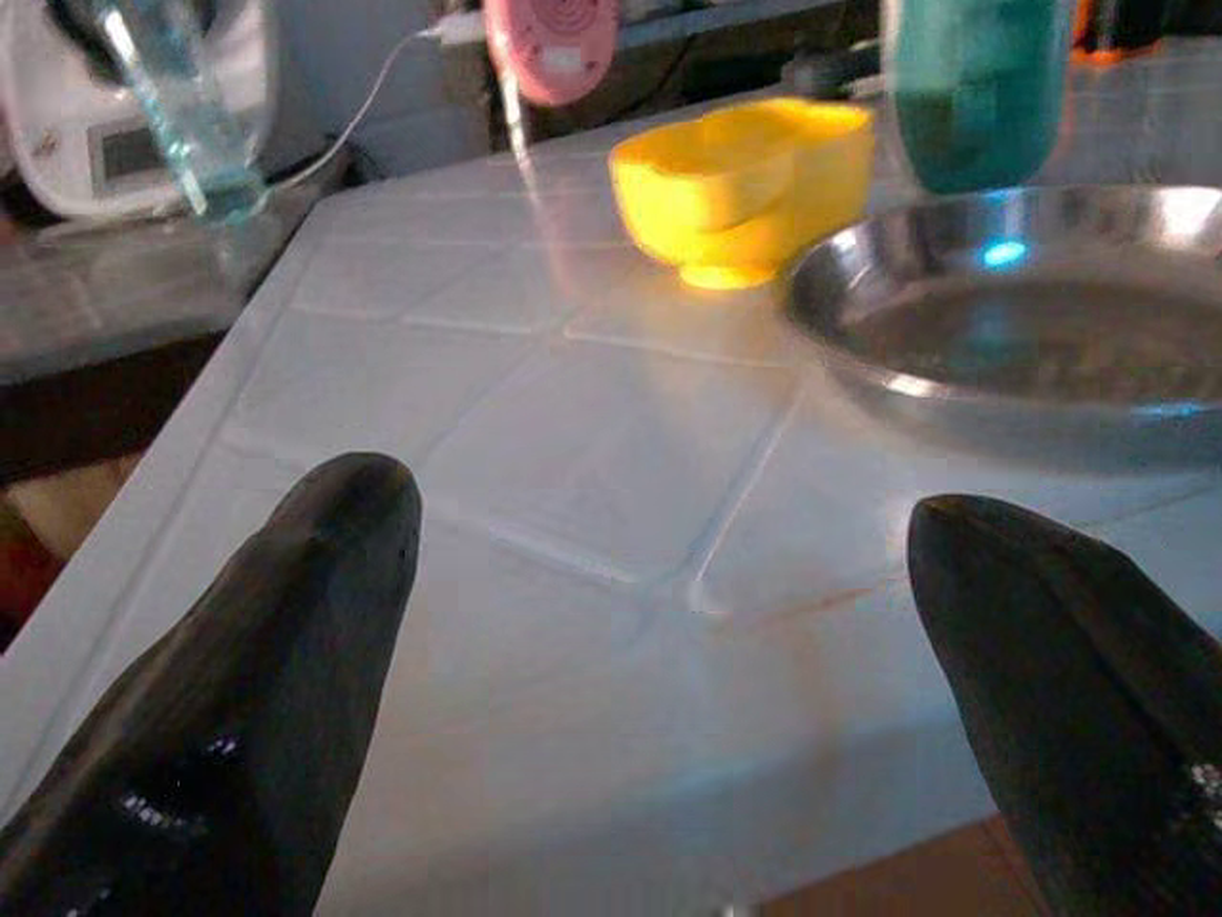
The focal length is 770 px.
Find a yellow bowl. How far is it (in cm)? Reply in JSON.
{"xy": [722, 191], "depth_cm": 27.5}
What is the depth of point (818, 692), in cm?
14.7
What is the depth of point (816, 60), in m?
0.631
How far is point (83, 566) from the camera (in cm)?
24.4
